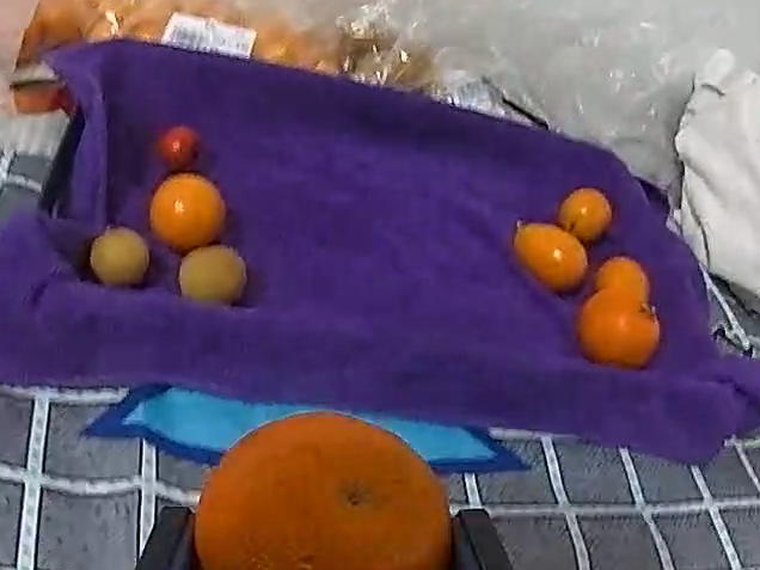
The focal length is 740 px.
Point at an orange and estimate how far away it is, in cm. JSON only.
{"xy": [324, 533], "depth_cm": 10.3}
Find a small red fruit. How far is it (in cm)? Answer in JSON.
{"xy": [178, 145], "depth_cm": 35.1}
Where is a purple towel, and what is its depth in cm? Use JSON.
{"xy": [378, 209], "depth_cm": 38.6}
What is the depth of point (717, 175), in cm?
45.2
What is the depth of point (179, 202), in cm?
31.1
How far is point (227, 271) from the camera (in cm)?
29.7
